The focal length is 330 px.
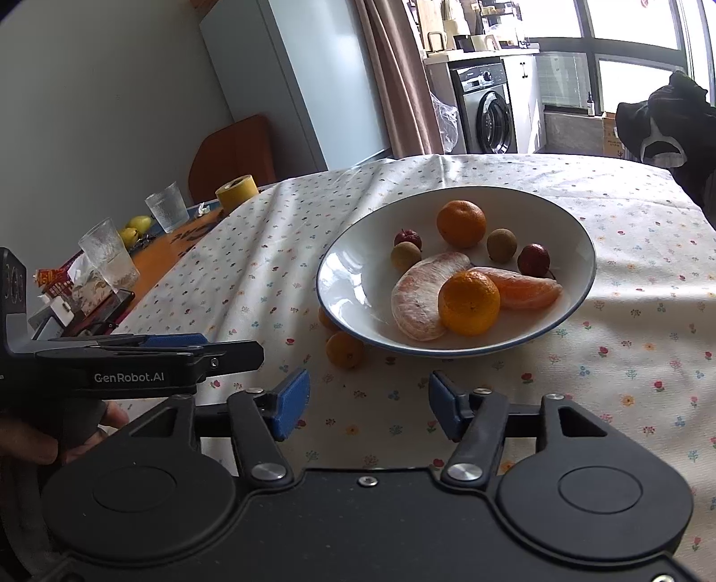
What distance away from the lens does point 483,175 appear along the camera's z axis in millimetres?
419

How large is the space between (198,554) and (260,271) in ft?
1.100

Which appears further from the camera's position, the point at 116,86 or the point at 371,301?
the point at 116,86

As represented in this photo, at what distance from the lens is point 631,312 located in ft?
0.580

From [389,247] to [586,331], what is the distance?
184 millimetres

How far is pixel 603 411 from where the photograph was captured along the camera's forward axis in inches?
5.63

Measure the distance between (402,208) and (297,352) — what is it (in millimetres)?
167

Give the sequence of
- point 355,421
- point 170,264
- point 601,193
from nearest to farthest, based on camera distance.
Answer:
point 355,421
point 601,193
point 170,264

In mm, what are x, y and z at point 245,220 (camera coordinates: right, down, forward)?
(-199, -123, 514)

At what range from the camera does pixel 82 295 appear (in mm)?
452

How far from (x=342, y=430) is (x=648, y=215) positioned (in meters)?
0.357

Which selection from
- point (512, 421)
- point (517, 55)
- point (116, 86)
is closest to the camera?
point (512, 421)

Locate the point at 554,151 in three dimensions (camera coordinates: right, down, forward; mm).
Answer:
(1554, -1191, 2268)

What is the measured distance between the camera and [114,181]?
3.188 ft

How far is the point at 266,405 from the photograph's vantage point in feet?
0.308

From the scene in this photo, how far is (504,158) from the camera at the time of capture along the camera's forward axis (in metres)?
0.455

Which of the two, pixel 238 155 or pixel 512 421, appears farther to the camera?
pixel 238 155

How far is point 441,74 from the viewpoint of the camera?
4.327ft

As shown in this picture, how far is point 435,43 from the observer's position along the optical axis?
4.394 ft

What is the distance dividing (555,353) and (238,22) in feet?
4.338

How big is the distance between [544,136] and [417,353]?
285.7cm

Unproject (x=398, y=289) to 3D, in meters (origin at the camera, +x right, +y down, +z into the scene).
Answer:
(0.022, -0.004, 0.230)

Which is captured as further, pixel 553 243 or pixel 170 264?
pixel 170 264
